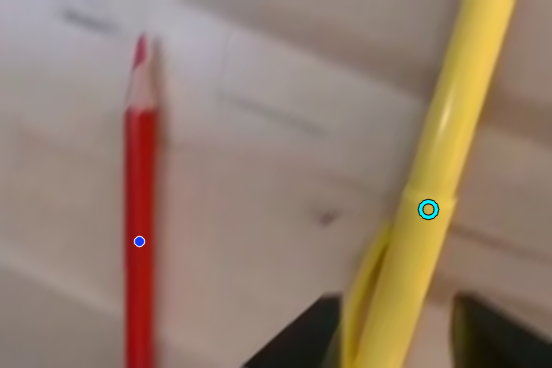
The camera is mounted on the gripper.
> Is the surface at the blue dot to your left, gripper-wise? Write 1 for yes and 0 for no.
1
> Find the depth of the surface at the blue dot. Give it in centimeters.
Maybe 13.8 cm.
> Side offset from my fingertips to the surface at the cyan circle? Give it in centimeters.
Looks like 0.6 cm to the right.
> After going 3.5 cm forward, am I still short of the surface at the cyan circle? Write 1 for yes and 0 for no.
0
